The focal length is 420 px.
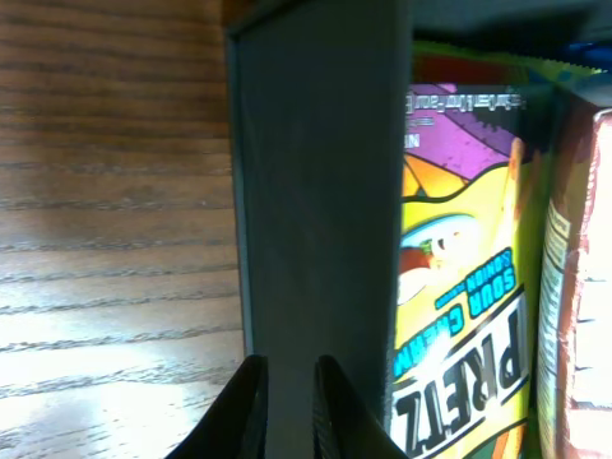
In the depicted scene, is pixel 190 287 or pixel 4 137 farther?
pixel 190 287

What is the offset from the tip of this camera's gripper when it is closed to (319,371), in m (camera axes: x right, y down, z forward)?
(0.007, -0.005, -0.011)

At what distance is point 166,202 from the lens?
132 mm

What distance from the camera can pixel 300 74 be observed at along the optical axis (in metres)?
0.097

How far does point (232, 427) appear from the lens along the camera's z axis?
62mm

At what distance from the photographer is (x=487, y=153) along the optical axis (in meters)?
0.122

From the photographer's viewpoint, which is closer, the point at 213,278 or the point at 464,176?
the point at 464,176

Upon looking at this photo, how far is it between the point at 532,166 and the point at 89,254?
0.463 feet

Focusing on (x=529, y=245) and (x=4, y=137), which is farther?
(x=529, y=245)

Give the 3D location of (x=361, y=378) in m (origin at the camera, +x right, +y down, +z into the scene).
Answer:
(0.012, 0.032, 0.089)

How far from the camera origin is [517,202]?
0.424 feet

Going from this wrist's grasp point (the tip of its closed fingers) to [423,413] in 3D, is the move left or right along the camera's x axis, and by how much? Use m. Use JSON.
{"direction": "right", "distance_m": 0.038}

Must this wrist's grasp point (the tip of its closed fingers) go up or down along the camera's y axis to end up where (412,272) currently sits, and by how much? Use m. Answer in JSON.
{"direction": "up", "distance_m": 0.023}

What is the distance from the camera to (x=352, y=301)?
8.9cm

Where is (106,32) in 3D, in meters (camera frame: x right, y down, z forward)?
(-0.056, -0.055, 0.113)

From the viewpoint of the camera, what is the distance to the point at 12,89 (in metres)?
0.106

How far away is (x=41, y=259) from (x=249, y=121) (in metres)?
0.075

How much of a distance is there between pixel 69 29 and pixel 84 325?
88mm

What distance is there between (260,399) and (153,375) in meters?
0.082

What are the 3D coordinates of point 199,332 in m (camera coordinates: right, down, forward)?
(-0.039, 0.037, 0.150)

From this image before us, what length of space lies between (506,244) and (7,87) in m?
0.149

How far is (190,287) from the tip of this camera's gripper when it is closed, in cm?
6.2

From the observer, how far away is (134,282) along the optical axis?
134 mm

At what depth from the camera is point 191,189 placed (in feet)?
0.444
